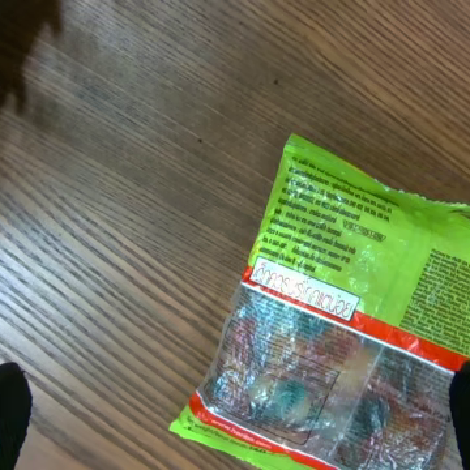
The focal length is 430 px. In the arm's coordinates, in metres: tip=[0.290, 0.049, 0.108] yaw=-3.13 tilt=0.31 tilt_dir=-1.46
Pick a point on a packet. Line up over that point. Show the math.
Packet: at (396, 281)
Going straight down, the gripper lands at: (248, 276)
Error right in the image: about 0.066 m
Error up in the image: about 0.001 m
Image right, in the arm's axes = (cos(yaw), sin(yaw)) = (cos(-3.13), sin(-3.13)) = (-1.000, -0.012)
Image up, in the arm's axes = (-sin(yaw), cos(yaw)) = (0.012, -1.000)
Move = error right * image right + error up * image up = 0.066 * (-1.000, -0.012) + 0.001 * (0.012, -1.000) = (-0.066, -0.002) m
Target = tip + move = (0.290, 0.049) + (-0.066, -0.002) = (0.224, 0.047) m
Length of the move = sqrt((-0.066)^2 + (-0.002)^2) = 0.066 m
Already lined up (within 0.02 m)? 0.066 >= 0.02, so no
